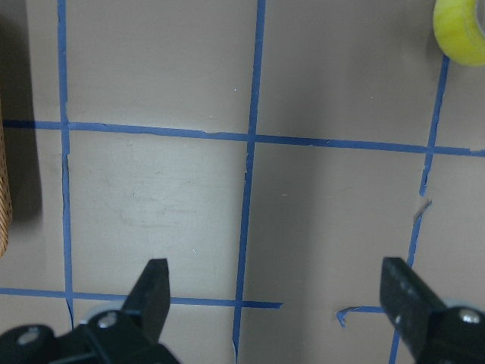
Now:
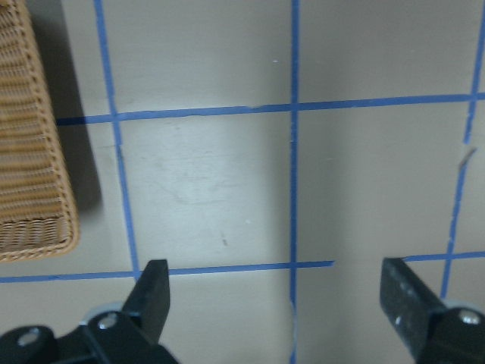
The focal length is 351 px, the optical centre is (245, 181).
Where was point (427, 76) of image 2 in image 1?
[389, 122]
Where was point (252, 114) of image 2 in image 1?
[209, 139]
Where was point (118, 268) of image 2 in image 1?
[50, 286]
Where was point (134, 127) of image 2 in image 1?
[84, 138]
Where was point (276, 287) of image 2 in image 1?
[217, 324]
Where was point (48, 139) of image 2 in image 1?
out of view
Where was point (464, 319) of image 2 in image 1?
on the gripper
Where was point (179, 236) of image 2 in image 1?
[118, 258]
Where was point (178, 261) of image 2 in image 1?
[116, 286]
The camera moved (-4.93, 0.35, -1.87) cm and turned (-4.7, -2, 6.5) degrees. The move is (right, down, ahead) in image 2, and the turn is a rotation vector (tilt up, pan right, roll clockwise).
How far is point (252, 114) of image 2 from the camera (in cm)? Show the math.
Same point in image 1: (209, 139)
Lens distortion: small
Without the rotation = (209, 139) rotated by (4.7, 2, -6.5) degrees = (215, 113)
Parallax in x = 215 - 252 = -37 px
Pixels from centre = 215 - 245 = -30 px
Depth = (focal length * move right - pixels from centre * move ahead) / parallax = (351 * (-4.93) - (-30) * (-1.87)) / (-37) = (-1730.43 - 56.1) / (-37) = -1786.53 / (-37) = 48.3 cm
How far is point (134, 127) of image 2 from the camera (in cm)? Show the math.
Same point in image 1: (84, 138)
Lens distortion: small
Without the rotation = (84, 138) rotated by (4.7, 2, -6.5) degrees = (91, 127)
Parallax in x = 91 - 134 = -43 px
Pixels from centre = 91 - 245 = -154 px
Depth = (focal length * move right - pixels from centre * move ahead) / parallax = (351 * (-4.93) - (-154) * (-1.87)) / (-43) = (-1730.43 - 287.98) / (-43) = -2018.41 / (-43) = 46.9 cm
